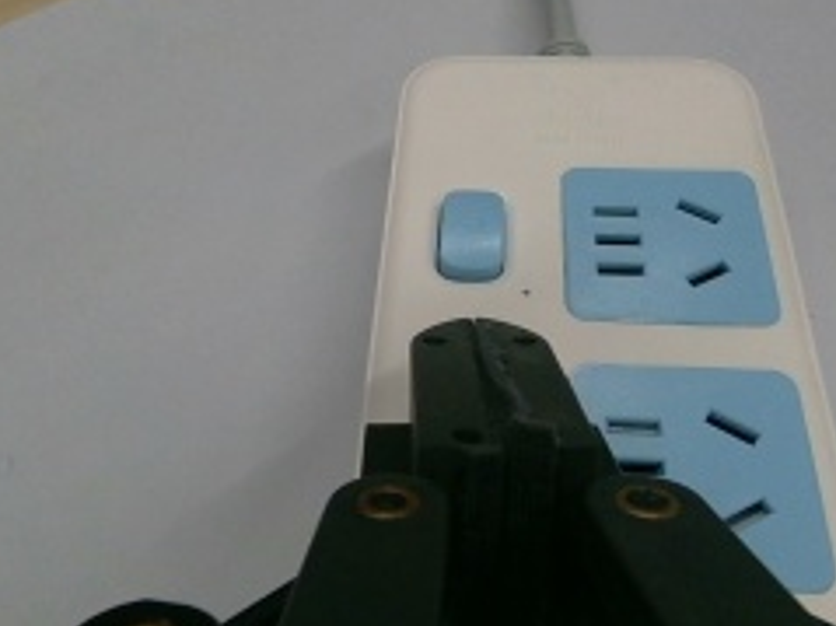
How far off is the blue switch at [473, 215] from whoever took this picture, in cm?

13.2 cm

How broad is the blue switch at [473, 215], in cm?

1.1 cm

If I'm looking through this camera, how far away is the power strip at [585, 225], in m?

0.132 m

